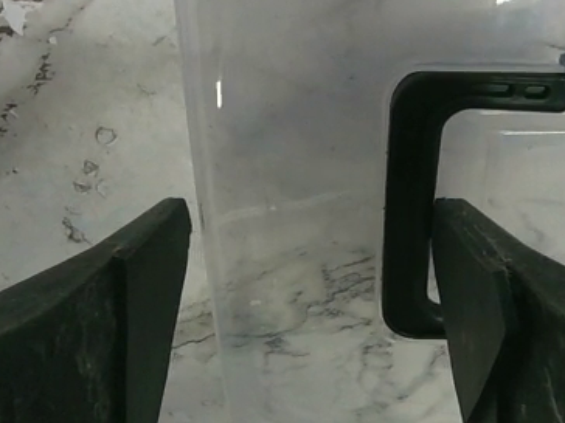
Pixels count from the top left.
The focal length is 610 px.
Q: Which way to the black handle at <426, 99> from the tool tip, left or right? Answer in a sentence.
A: Relative to the gripper, the black handle at <426, 99> is on the right.
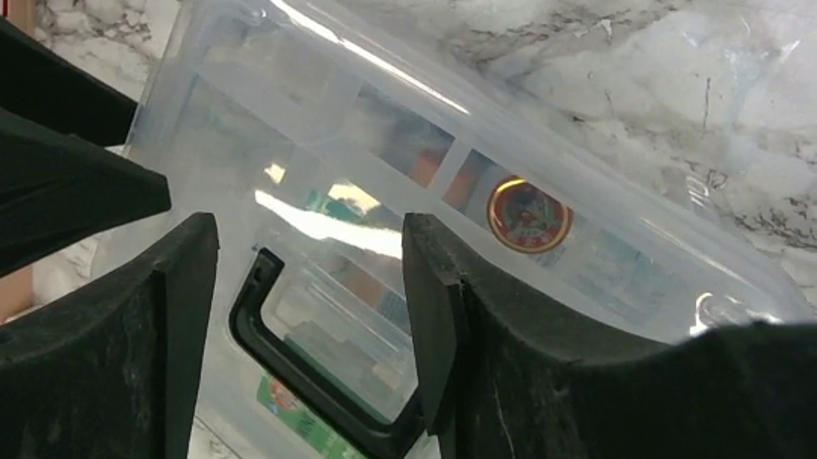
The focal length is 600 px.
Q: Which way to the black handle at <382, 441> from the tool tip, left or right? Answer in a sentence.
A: Relative to the gripper, the black handle at <382, 441> is on the right.
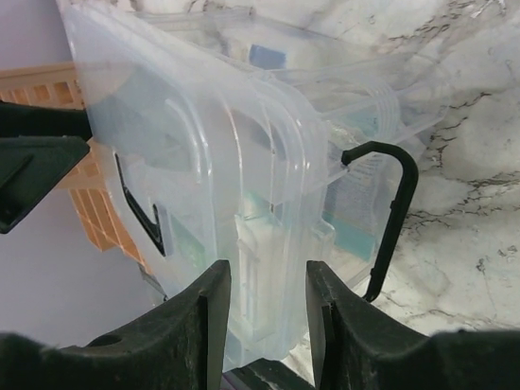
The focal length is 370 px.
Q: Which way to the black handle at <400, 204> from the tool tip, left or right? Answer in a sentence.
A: Relative to the gripper, the black handle at <400, 204> is on the right.
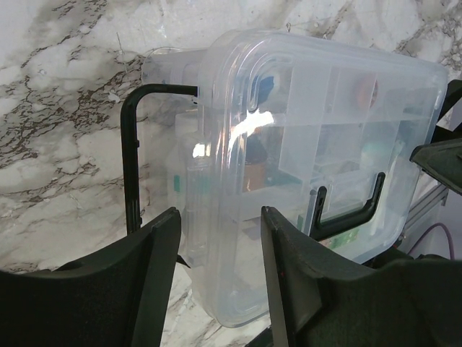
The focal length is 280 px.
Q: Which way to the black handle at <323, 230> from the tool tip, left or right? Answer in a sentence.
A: Relative to the gripper, the black handle at <323, 230> is on the right.
